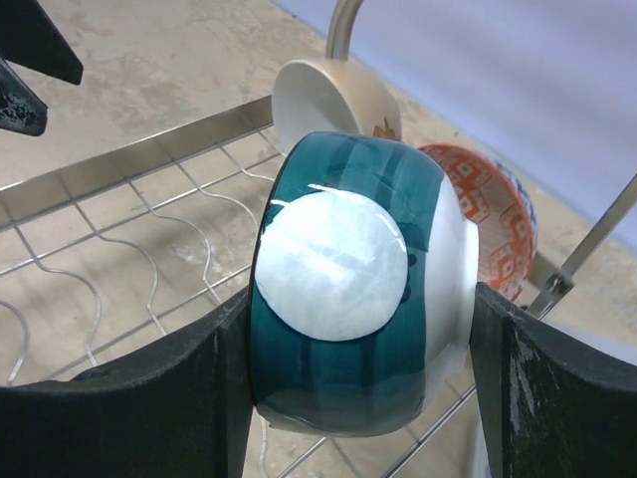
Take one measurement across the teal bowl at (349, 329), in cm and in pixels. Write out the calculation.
Physical size ≈ 9.2 cm
Opposite edges: (345, 435), (380, 137)
Size in pixels = √((380 − 345)² + (435 − 137)²) = 300 px
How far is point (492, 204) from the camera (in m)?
0.30
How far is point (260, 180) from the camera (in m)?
0.41
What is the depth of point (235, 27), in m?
0.57
